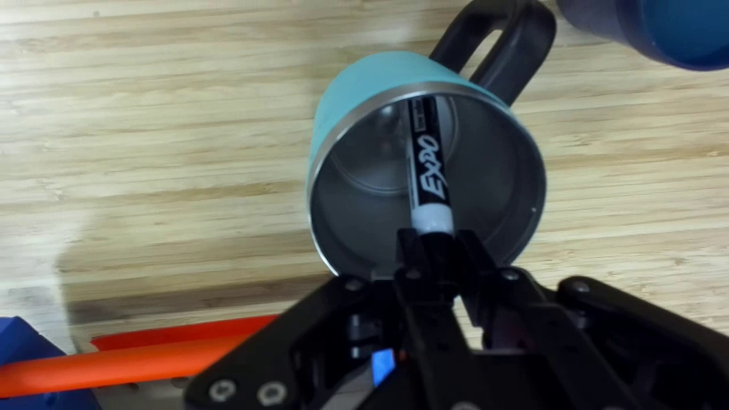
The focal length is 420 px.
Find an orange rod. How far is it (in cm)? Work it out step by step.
Location: (122, 366)
Endpoints: (122, 349), (126, 382)
Span in pixels = sqrt((126 - 122)^2 + (382 - 349)^2) = 33 px
Real span ≈ 1.9 cm
Depth = focal length * real span / span in pixels = 420 * 1.9 / 33 = 24.2 cm
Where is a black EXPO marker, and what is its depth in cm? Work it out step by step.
Location: (431, 214)
Endpoints: (408, 169), (444, 165)
Span in pixels = sqrt((444 - 408)^2 + (169 - 165)^2) = 36 px
Real span ≈ 1.5 cm
Depth = focal length * real span / span in pixels = 420 * 1.5 / 36 = 17.5 cm
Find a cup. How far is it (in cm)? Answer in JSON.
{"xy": [674, 30], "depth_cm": 17.8}
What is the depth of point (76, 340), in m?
0.316
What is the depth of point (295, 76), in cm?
24.0
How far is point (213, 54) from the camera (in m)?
0.233
